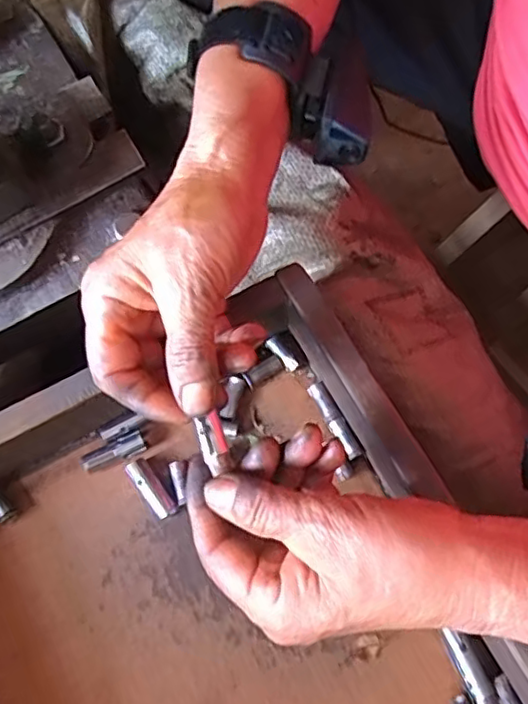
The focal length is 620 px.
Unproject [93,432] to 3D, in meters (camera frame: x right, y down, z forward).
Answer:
(-0.103, 0.048, 0.378)

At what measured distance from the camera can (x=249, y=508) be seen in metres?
0.263

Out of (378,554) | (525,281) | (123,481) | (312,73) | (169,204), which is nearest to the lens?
(378,554)

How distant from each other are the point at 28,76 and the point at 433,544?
371mm

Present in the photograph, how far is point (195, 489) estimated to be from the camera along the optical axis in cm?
28.1

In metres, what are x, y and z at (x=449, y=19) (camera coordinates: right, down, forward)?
(0.135, -0.243, 0.436)

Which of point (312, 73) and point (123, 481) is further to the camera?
point (123, 481)

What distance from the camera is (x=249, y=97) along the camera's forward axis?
0.939 feet

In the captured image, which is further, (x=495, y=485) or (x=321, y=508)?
(x=495, y=485)

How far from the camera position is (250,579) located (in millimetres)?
261

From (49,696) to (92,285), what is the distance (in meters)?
0.220

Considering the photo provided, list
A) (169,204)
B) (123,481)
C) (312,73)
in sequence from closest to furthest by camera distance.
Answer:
(169,204) → (312,73) → (123,481)

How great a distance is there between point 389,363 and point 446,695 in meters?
0.179

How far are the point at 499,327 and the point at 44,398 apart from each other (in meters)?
0.580

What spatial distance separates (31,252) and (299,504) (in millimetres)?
220

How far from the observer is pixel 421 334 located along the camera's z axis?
0.393 meters

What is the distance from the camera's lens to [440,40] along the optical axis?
1.465 feet

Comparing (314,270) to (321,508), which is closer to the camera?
(321,508)

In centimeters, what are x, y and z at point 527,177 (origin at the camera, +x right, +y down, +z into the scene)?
(17.3, -11.5, 39.8)

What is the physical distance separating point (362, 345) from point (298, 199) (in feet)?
0.353

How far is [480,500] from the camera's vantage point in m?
0.365

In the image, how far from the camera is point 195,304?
0.267m

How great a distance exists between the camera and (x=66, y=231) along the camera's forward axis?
36.9 cm
